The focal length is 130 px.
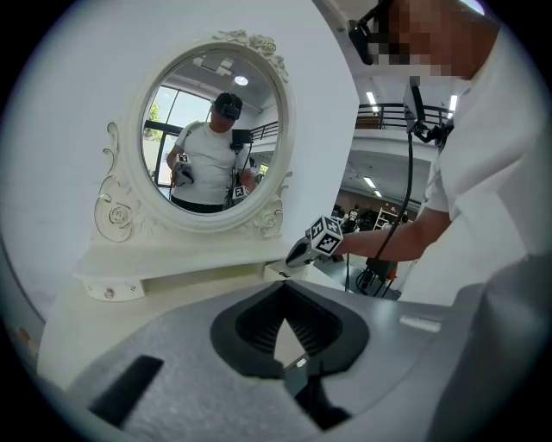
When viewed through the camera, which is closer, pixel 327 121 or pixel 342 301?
pixel 342 301

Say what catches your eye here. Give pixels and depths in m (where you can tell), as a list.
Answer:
- oval mirror [216, 129]
- knob [109, 293]
- drawer [280, 271]: 0.471 m

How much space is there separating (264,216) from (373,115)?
4701 mm

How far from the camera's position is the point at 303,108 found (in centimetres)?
50.3

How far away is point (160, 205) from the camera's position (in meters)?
0.28

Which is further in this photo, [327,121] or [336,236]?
[327,121]

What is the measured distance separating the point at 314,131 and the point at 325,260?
2.158 ft

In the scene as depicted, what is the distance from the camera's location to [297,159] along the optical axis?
590 millimetres

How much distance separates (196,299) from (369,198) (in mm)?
6441

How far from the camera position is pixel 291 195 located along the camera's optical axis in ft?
2.10

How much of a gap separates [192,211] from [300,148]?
21.48 inches

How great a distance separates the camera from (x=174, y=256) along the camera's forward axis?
0.31m

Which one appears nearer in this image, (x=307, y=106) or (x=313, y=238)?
(x=313, y=238)

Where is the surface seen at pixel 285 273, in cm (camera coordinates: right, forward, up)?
(2.6, 46.1, -19.4)

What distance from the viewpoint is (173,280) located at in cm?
33.0

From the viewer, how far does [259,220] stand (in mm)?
522

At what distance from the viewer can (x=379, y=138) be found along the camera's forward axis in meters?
2.53

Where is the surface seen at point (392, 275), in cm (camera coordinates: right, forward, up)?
(191.0, 167.4, -92.6)
